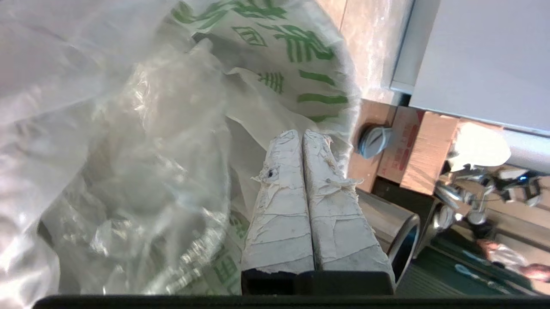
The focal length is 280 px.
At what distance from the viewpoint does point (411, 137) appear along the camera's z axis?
40.94 inches

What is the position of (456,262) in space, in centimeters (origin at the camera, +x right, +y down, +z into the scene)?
(82.6, 49.1, 126.4)

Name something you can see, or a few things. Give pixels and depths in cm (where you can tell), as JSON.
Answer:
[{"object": "metal cylinder", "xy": [397, 225], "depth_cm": 47.7}, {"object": "bag", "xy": [129, 129]}, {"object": "cardboard box", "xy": [412, 142], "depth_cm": 103.9}]

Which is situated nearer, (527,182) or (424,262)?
(424,262)

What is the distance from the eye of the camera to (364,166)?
1060 millimetres

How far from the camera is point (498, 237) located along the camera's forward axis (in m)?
2.806

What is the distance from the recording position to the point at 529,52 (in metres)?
0.713

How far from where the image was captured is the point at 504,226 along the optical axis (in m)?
2.751

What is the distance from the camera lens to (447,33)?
0.809m

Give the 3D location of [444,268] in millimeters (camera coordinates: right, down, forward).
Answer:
(744, 501, 1220)

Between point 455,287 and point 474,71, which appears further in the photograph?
point 455,287

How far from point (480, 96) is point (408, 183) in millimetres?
386

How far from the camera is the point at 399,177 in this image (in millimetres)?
1081

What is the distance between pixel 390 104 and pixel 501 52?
1.172ft

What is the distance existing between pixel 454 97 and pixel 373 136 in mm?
261

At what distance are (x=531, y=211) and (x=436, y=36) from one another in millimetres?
2750

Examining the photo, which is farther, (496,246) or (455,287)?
(496,246)

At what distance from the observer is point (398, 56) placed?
3.124 feet
